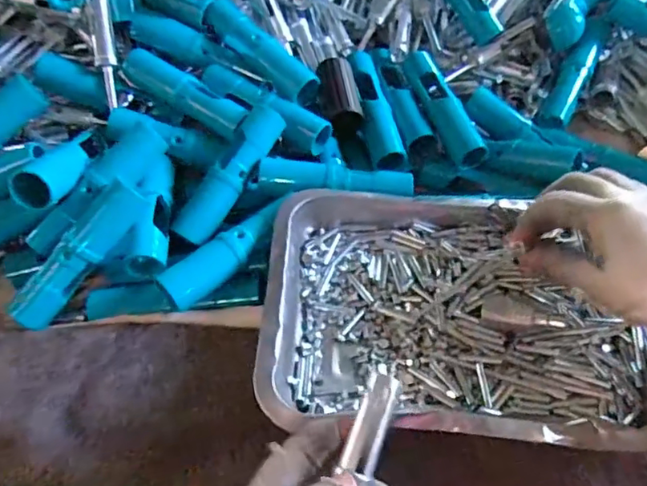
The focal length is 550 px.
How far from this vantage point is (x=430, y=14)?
21.69 inches

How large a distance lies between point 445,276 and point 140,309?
0.736 ft

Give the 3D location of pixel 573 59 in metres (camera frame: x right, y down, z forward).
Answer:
(0.242, -0.177, 0.524)

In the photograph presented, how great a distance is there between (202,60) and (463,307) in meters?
0.318

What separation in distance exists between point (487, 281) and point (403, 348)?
7.8 cm

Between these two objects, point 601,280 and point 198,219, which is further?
point 198,219

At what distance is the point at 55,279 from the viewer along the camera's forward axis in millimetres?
386

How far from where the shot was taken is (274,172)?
1.461 feet

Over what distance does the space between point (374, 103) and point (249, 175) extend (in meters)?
0.135

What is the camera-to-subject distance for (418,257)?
0.397 meters

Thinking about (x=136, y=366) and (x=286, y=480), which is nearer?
(x=286, y=480)

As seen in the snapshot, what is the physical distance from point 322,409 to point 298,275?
0.101 m

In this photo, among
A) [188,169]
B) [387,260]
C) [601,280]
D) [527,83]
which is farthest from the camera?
[527,83]

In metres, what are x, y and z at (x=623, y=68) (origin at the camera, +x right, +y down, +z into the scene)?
(0.303, -0.176, 0.546)

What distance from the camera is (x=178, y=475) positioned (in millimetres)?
355

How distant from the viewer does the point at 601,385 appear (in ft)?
1.090

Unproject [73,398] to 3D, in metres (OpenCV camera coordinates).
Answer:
(-0.160, 0.100, 0.356)

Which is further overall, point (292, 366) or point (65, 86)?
point (65, 86)

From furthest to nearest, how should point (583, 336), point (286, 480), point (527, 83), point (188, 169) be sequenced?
point (527, 83) → point (188, 169) → point (583, 336) → point (286, 480)

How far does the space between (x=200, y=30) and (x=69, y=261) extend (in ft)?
0.779

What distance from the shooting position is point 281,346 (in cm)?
34.3

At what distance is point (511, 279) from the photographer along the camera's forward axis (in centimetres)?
37.8

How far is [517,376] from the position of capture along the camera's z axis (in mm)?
344
